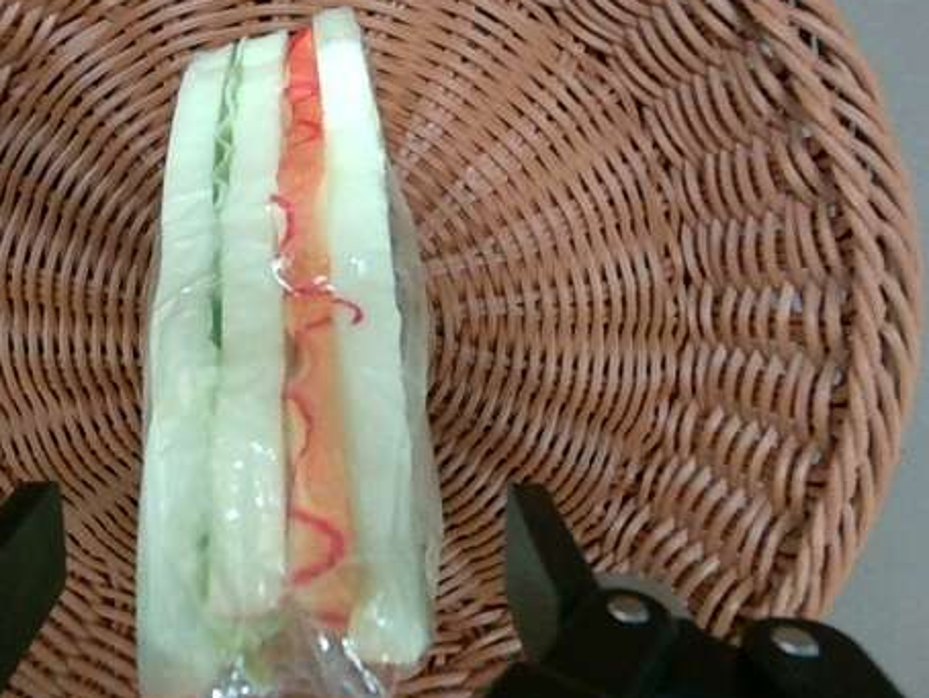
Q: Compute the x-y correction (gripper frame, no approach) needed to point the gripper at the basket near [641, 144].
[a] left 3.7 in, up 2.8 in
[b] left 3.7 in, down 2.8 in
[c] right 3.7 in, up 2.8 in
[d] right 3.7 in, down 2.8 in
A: c
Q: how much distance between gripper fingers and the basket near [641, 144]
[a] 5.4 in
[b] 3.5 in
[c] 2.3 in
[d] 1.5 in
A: a
